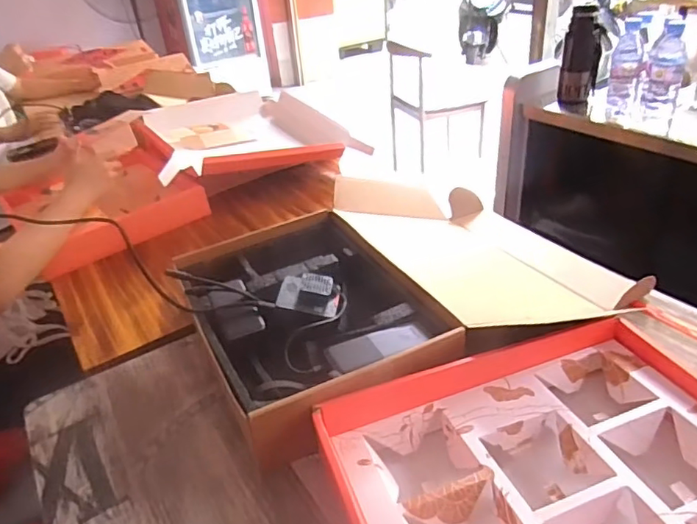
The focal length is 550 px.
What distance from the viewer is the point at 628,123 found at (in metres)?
1.148

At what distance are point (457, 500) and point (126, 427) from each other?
0.395 meters

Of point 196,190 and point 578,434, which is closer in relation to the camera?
point 578,434

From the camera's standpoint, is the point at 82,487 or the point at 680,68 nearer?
the point at 82,487

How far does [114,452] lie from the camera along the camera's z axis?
613 millimetres

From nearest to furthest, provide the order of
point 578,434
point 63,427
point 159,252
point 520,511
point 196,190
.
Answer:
point 520,511, point 578,434, point 63,427, point 159,252, point 196,190

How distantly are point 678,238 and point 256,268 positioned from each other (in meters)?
1.400

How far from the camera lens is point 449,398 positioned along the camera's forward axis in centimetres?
57.9

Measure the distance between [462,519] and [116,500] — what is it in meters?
0.347

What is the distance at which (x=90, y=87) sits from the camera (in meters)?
2.248

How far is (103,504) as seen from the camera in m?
0.554

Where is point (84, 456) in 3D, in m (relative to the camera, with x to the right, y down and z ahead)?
(-0.295, 0.218, 0.610)

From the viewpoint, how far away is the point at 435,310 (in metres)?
0.652

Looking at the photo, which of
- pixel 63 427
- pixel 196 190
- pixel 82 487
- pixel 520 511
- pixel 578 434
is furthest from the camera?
pixel 196 190

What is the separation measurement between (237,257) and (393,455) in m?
0.385

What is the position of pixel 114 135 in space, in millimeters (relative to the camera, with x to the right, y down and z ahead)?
(-459, -247, 1068)

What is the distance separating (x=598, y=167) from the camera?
73.66 inches

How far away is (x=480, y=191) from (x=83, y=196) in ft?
6.274

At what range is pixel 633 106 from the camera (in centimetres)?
114.3

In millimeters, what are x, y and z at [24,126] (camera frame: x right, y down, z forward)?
(-1063, -445, 1788)

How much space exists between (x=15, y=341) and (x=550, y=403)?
993 millimetres

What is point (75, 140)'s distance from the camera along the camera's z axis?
41.97 inches

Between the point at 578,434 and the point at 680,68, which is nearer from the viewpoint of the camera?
the point at 578,434
